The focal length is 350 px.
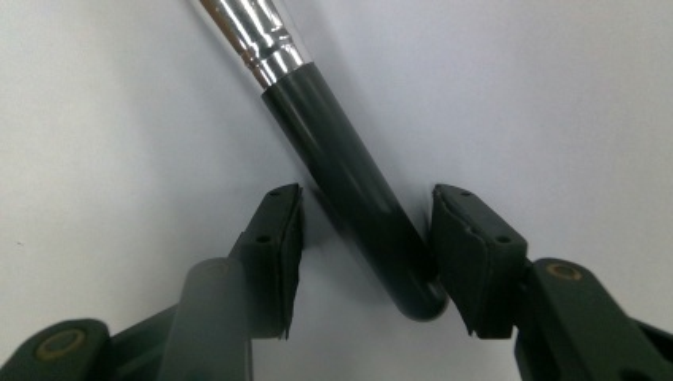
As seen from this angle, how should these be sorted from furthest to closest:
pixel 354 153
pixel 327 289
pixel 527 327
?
pixel 327 289 > pixel 354 153 > pixel 527 327

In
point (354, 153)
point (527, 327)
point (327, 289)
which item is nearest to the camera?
point (527, 327)

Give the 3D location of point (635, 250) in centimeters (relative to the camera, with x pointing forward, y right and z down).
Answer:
(10.9, 9.6, 1.9)

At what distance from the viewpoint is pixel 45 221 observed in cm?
11.0

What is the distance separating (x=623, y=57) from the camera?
0.098 m

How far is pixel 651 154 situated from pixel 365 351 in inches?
4.28

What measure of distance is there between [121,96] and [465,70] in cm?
10.2

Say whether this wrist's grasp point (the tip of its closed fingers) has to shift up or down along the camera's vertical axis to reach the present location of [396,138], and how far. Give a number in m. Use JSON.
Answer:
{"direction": "up", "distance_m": 0.022}

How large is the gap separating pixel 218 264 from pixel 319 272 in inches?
2.04

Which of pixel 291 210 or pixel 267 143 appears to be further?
pixel 267 143

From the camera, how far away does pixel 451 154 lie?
10.4 centimetres

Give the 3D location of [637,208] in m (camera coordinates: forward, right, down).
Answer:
(0.107, 0.094, 0.006)

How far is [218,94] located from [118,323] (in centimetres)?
8.5

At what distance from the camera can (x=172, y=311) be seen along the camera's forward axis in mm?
64

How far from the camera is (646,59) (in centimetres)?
9.8

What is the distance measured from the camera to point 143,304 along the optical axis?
4.52 inches

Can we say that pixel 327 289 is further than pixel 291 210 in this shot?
Yes

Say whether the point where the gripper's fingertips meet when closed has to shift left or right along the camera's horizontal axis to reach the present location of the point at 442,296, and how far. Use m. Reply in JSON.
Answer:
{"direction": "right", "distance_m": 0.020}

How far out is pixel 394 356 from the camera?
0.118 metres

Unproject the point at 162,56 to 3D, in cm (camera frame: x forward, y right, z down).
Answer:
(10.0, -5.0, -3.9)

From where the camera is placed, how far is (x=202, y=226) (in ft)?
0.359

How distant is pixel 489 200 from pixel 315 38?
0.235 ft

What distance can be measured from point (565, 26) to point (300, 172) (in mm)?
87

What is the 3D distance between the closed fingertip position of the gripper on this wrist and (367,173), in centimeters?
2.4

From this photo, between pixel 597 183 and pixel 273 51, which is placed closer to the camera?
pixel 273 51

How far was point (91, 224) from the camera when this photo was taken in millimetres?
110

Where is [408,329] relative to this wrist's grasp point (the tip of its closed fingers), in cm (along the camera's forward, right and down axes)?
(0.3, 1.6, 4.0)
